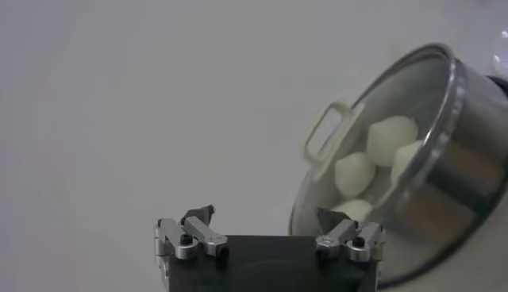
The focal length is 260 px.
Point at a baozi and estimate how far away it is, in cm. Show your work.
Location: (388, 135)
Edge pixels: (369, 157), (408, 117)
Size in pixels = sqrt((408 - 369)^2 + (157 - 117)^2) = 56 px
Actual size ≈ 8.5 cm
Distance = focal length * actual size / size in pixels = 260 * 8.5 / 56 = 39.5 cm
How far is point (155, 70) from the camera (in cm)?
67.4
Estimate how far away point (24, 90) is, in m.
0.67
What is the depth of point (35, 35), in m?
0.67
